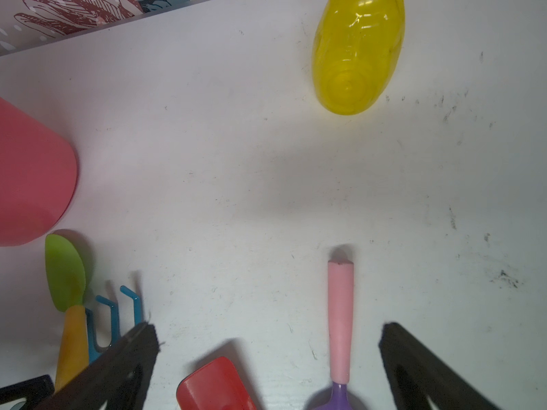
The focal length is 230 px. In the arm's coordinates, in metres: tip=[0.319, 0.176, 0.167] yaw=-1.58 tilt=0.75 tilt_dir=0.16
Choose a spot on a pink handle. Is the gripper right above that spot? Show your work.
Pink handle: pixel (339, 268)
Where the gripper would land: (292, 295)
Offset right in the image ≈ 0.048 m
Offset up in the image ≈ 0.026 m
Image right, in the arm's axes = (cos(yaw), sin(yaw)) = (cos(-1.58), sin(-1.58)) = (-0.009, -1.000)
Image up, in the arm's axes = (-sin(yaw), cos(yaw)) = (1.000, -0.009)
Move = offset right × image right + offset up × image up = 0.048 × (-0.009, -1.000) + 0.026 × (1.000, -0.009) = (0.026, -0.048) m
New position = tip + move = (0.319, 0.176) + (0.026, -0.048) = (0.345, 0.128) m
Distance to move = √(0.026² + (-0.048)²) = 0.055 m
Lined up (within 0.02 m)? 0.055 ≥ 0.02, so no
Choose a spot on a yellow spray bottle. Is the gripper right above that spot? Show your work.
Yellow spray bottle: pixel (360, 33)
Where the gripper would land: (292, 295)
Offset right in the image ≈ 0.068 m
Offset up in the image ≈ 0.206 m
Image right, in the arm's axes = (cos(yaw), sin(yaw)) = (cos(-1.58), sin(-1.58)) = (-0.009, -1.000)
Image up, in the arm's axes = (-sin(yaw), cos(yaw)) = (1.000, -0.009)
Move = offset right × image right + offset up × image up = 0.068 × (-0.009, -1.000) + 0.206 × (1.000, -0.009) = (0.205, -0.070) m
New position = tip + move = (0.319, 0.176) + (0.205, -0.070) = (0.524, 0.106) m
Distance to move = √(0.205² + (-0.070)²) = 0.217 m
Lined up (within 0.02 m)? 0.217 ≥ 0.02, so no
